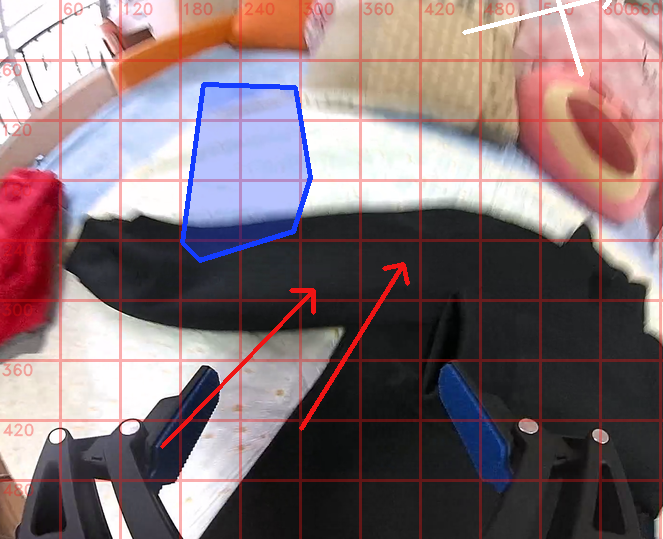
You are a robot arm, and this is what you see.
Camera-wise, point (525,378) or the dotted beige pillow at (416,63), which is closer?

Point (525,378).

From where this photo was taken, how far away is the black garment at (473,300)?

0.232 m.

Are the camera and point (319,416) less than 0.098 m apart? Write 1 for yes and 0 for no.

0

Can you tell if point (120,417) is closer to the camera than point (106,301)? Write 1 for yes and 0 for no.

1

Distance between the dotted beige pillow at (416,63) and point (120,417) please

0.598 m.

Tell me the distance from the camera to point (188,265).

0.262 m.

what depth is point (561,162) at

0.362 m.

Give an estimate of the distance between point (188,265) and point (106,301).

0.117 m.

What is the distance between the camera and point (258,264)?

0.261 m.

